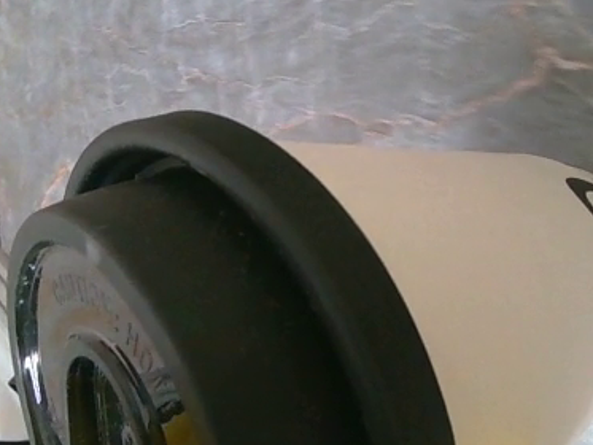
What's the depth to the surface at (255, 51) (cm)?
About 24.2 centimetres
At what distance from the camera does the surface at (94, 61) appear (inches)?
About 13.7 inches
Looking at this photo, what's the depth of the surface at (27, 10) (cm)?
About 41.1 centimetres
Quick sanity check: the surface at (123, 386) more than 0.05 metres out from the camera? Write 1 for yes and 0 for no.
1
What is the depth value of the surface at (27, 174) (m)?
About 0.462 metres
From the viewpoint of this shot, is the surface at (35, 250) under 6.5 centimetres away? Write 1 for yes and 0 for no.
0
